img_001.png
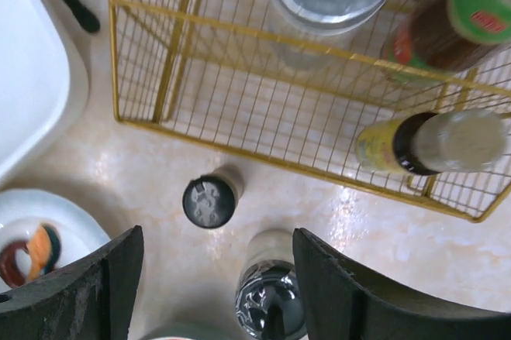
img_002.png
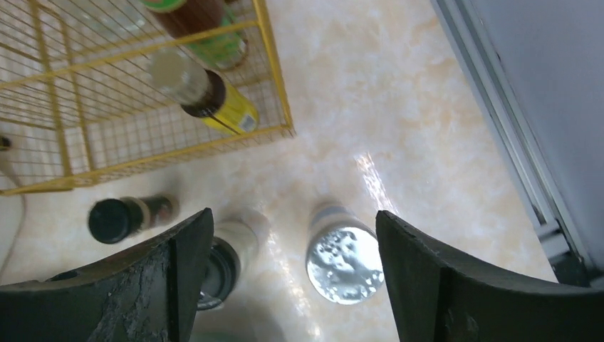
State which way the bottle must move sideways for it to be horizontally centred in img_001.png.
Left

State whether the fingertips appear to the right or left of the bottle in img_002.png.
Right

